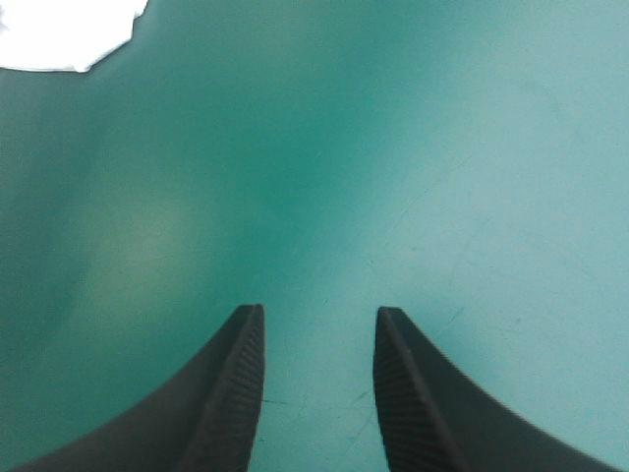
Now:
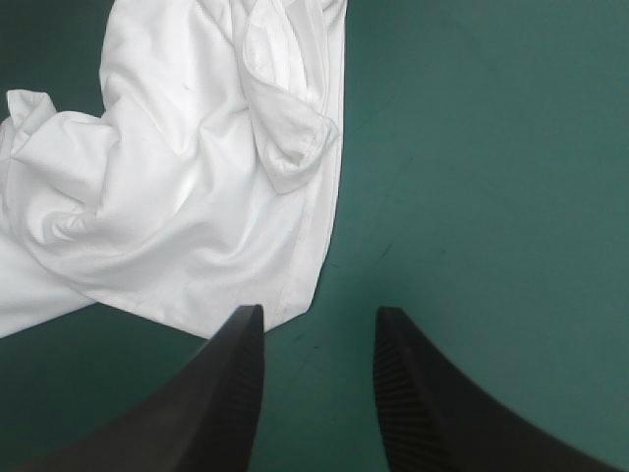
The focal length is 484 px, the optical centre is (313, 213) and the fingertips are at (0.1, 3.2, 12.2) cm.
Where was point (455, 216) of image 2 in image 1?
[533, 284]
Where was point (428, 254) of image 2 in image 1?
[501, 321]
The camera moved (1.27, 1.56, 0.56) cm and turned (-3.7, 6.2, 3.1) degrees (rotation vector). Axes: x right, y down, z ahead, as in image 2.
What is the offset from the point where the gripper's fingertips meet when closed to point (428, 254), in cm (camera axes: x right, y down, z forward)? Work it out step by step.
In image 1: (501, 321)
Lens distortion: small
Corrected for the turn = (501, 321) rotated by (3.7, -6.2, -3.1) degrees = (446, 277)
Shift in y = 277 - 254 = 23 px
Pixels from centre = 277 - 213 = 64 px
Depth = (focal length * move down - pixels from centre * move ahead) / shift = (484 * 1.56 - 64 * 0.56) / 23 = (755.04 - 35.84) / 23 = 719.2 / 23 = 31.3 cm
Right of the camera = (x - centre x) * depth / focal length = (428 - 313) * 31.3 / 484 = 7.4 cm
Down from the camera = (y - centre y) * depth / focal length = (254 - 213) * 31.3 / 484 = 2.7 cm
From the fingertips = (right, down, depth) - fingertips = (7.4, 2.7, 31.3) - (0.1, 3.2, 12.2) = (7.3, -0.5, 19.1) cm
Is that point where the fingertips would close? no
